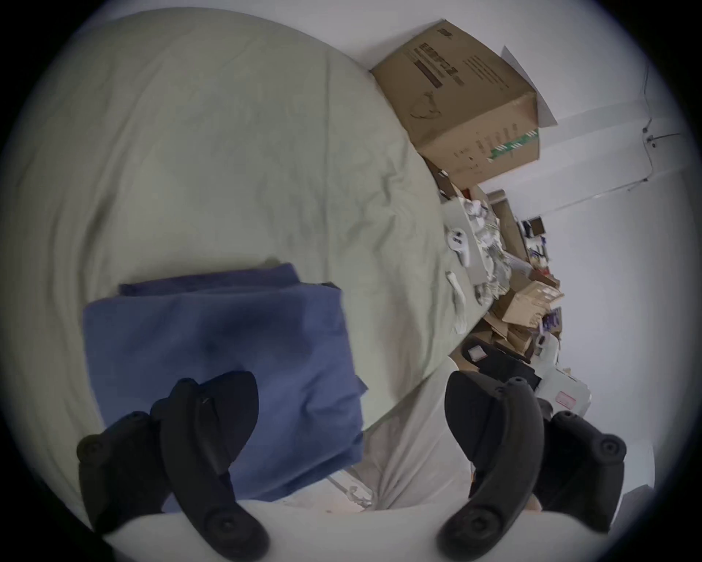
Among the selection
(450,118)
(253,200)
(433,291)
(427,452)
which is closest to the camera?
(253,200)

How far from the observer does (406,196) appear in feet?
1.392

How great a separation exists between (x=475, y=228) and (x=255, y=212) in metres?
0.629

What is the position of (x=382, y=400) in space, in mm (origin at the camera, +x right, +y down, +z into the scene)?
(42, 157, 245)

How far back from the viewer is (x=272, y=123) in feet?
0.724

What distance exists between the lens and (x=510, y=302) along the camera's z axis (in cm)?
99.1

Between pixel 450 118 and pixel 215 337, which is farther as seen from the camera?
pixel 450 118

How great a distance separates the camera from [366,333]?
25.2 centimetres

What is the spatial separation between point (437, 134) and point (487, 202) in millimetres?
1017

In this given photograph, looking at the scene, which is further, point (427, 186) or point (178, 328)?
point (427, 186)

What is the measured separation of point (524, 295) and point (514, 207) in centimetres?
180.4

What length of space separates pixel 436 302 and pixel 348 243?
23.5 centimetres

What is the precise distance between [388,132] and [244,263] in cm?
54.0

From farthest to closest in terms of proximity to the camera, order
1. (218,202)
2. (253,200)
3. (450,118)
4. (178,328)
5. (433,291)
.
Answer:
(450,118)
(433,291)
(253,200)
(218,202)
(178,328)

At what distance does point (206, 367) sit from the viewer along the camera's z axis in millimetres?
96

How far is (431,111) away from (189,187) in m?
0.776

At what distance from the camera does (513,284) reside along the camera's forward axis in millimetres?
1020

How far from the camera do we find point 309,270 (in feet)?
0.708

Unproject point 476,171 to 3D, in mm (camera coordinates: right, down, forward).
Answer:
(582, -511, 764)

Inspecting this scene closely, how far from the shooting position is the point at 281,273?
0.602 ft

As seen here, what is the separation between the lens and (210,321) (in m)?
0.105

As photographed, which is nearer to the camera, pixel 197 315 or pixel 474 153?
pixel 197 315

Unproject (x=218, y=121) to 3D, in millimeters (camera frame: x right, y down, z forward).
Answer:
(-160, -193, 166)
